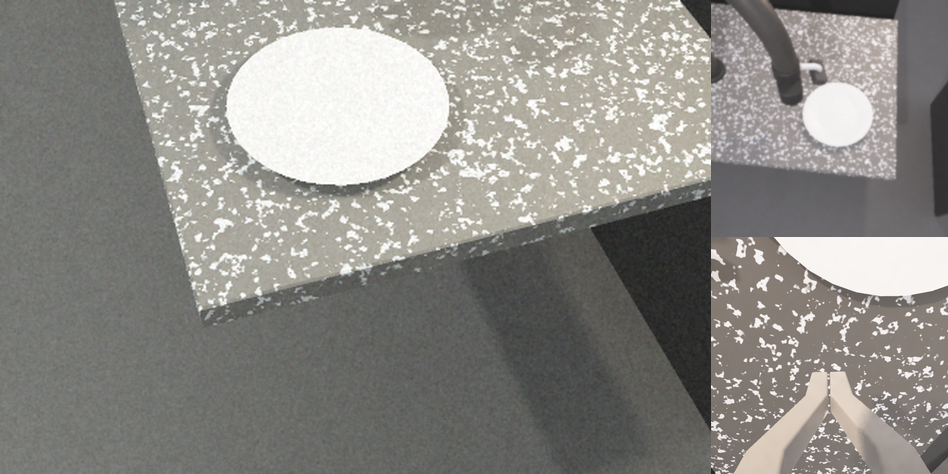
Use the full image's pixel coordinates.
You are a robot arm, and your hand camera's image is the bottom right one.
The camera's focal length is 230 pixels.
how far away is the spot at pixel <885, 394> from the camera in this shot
The camera is 0.238 m from the spot at pixel <885, 394>.
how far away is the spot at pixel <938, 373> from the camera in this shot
The camera is 0.224 m from the spot at pixel <938, 373>.
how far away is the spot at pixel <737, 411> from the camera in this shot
The camera is 0.252 m from the spot at pixel <737, 411>.
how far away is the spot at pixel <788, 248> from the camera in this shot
The camera is 0.151 m from the spot at pixel <788, 248>.
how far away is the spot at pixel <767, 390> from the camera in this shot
The camera is 0.236 m from the spot at pixel <767, 390>.
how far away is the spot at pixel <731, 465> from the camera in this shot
The camera is 0.303 m from the spot at pixel <731, 465>.
